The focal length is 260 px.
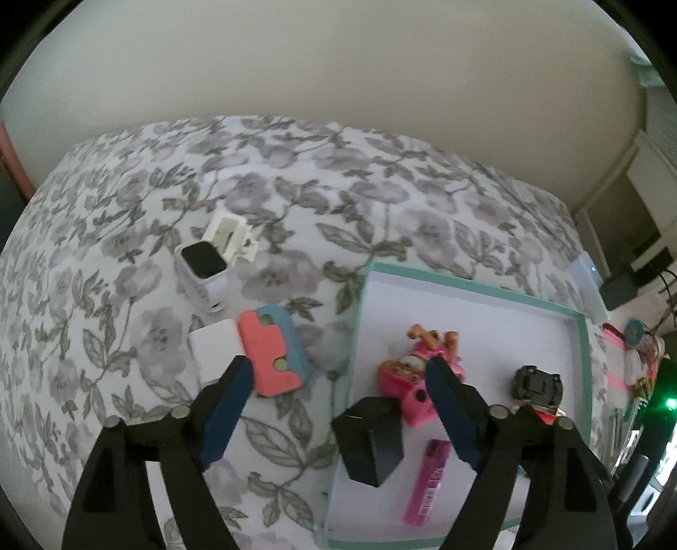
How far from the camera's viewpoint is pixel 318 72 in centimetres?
31.6

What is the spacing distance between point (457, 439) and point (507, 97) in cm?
50.3

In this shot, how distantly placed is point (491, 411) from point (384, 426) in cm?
8.6

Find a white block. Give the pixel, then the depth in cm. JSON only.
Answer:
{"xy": [212, 351], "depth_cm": 17.6}

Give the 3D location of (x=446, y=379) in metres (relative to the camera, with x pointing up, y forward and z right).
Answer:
(-0.034, 0.091, 0.042)

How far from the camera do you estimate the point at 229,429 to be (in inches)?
3.09

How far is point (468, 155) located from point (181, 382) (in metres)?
0.55

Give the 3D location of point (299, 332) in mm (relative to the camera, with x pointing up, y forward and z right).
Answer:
(-35, 216, -32)

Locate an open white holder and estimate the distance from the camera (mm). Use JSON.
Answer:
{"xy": [229, 237], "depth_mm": 223}

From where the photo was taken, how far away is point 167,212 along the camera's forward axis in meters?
0.26

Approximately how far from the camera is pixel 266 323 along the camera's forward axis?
0.654 feet

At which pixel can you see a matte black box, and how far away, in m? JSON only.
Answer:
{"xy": [372, 444], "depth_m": 0.132}

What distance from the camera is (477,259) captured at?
0.882 ft

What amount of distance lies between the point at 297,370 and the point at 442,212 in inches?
9.77

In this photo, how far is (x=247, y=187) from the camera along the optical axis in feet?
0.92

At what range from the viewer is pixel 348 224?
10.44 inches

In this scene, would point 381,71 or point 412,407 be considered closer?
point 412,407

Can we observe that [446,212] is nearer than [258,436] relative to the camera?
No

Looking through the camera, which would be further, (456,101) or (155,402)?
(456,101)

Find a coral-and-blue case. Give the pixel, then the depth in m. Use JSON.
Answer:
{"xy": [271, 356], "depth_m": 0.186}

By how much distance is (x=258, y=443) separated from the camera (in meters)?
0.17
